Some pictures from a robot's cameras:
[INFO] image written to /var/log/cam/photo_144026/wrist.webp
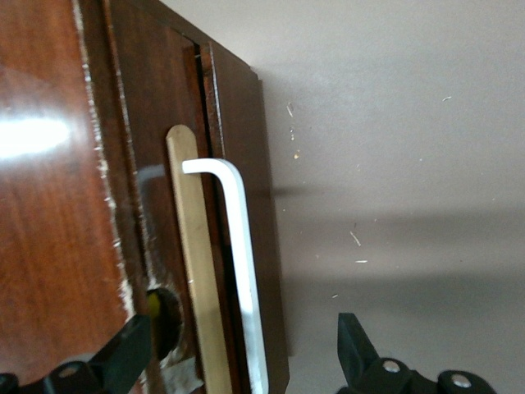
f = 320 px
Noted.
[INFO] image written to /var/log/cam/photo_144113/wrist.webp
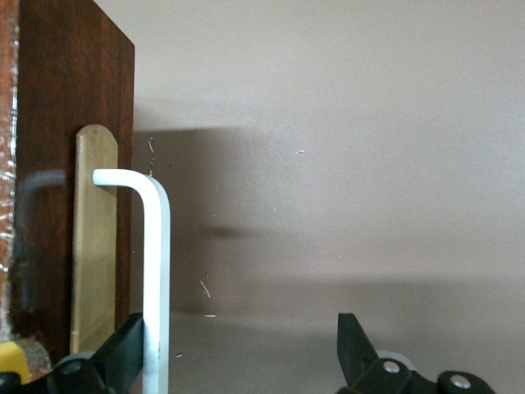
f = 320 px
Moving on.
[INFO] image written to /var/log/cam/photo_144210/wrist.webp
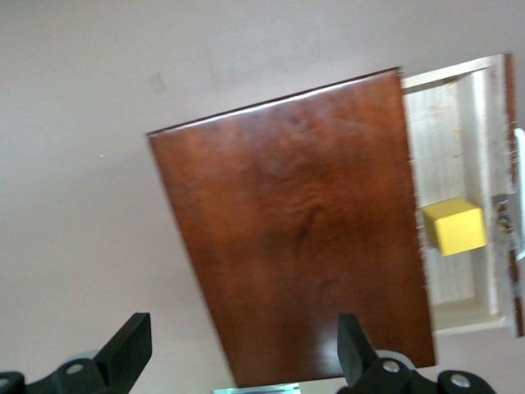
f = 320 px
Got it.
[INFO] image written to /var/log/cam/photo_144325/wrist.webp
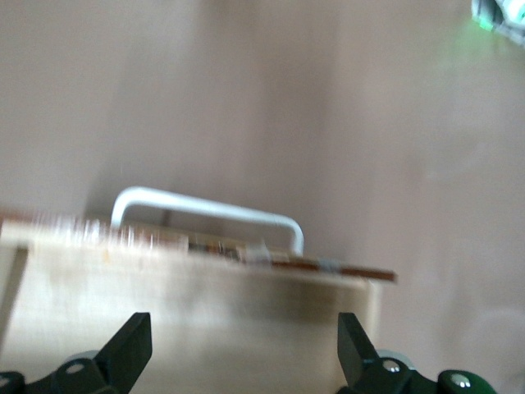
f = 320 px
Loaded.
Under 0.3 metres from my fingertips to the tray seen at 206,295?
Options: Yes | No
Yes

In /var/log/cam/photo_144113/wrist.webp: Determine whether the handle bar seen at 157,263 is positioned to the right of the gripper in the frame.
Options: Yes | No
No

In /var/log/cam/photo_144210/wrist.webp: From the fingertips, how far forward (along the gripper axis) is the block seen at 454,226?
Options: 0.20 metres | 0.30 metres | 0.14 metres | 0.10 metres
0.20 metres

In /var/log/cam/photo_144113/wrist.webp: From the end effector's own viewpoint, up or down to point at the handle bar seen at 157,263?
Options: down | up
up

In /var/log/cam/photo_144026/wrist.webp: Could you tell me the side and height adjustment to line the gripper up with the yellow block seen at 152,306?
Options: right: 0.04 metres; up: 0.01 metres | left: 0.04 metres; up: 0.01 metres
left: 0.04 metres; up: 0.01 metres

